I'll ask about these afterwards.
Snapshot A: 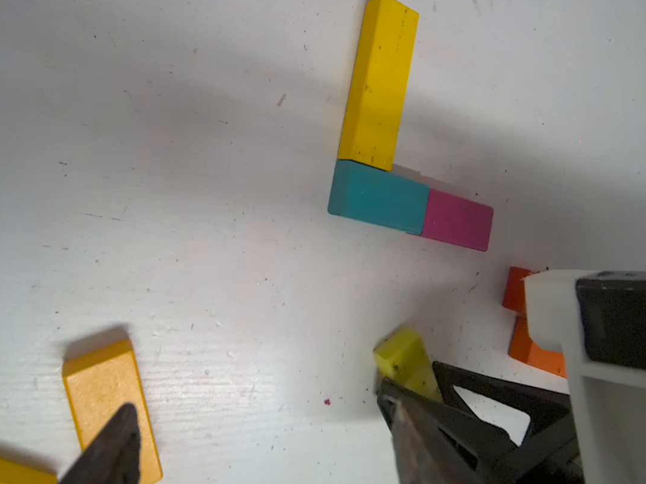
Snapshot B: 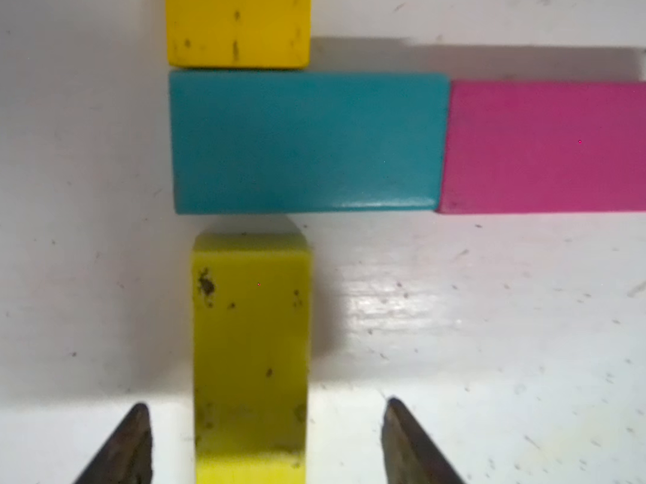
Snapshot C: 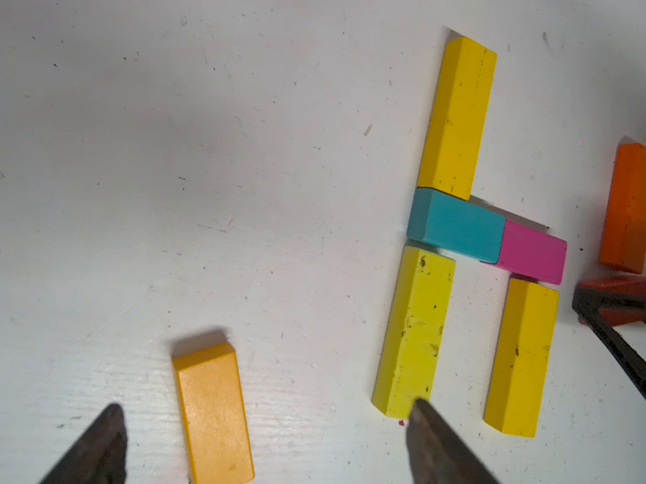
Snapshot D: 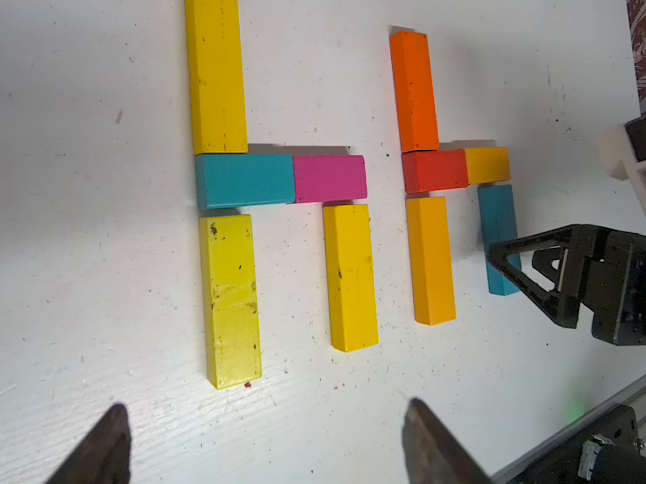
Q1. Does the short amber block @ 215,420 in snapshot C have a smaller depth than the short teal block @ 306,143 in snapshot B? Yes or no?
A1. No

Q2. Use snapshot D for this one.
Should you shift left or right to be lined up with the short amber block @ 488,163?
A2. Right

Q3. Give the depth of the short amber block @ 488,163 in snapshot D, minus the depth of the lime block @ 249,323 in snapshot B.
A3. 25.7 cm

